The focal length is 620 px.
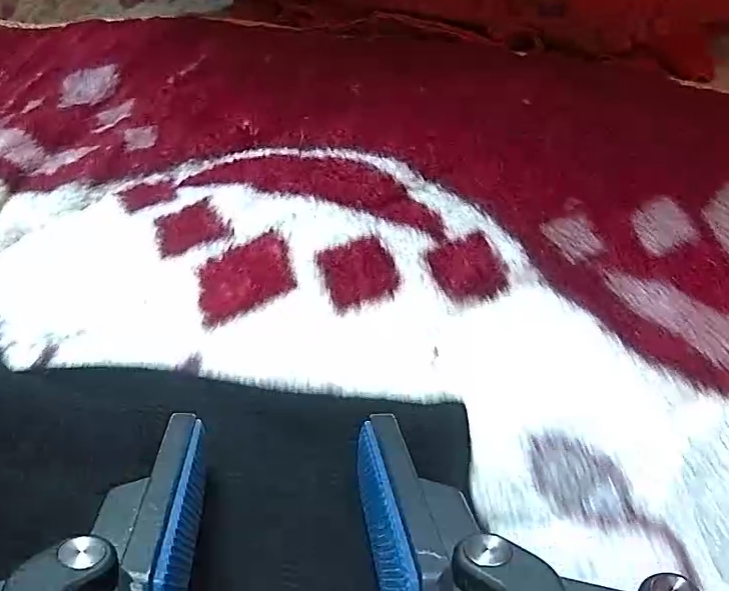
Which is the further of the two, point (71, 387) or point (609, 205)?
point (609, 205)

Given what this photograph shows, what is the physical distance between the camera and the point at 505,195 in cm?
18.5

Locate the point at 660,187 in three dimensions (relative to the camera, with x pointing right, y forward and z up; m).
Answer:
(0.096, 0.180, 0.033)

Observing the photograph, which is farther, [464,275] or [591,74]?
[591,74]

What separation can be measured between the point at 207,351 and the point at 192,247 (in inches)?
1.53

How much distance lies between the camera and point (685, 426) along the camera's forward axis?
0.139 metres

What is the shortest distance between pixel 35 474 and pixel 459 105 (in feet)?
0.585

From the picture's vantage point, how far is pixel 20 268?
0.633 ft

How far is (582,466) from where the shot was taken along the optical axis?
138 mm

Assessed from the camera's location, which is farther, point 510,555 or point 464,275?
point 464,275

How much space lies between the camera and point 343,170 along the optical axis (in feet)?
0.648

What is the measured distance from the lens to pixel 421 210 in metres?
0.184

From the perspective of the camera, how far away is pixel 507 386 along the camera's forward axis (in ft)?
0.500

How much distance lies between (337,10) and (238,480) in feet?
0.725

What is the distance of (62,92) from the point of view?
0.243m

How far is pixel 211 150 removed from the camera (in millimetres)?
213

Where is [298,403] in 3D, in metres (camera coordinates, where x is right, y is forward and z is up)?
(-0.015, 0.146, -0.026)

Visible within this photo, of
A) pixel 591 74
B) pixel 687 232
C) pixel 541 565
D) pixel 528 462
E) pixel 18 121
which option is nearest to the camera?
pixel 541 565

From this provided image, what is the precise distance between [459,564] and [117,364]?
0.370 ft

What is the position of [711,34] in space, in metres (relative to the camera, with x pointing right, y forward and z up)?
(0.179, 0.254, 0.126)

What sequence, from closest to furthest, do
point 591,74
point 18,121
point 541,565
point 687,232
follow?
point 541,565 < point 687,232 < point 591,74 < point 18,121

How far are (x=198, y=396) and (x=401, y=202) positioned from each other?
85 mm

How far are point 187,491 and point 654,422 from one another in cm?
11.2
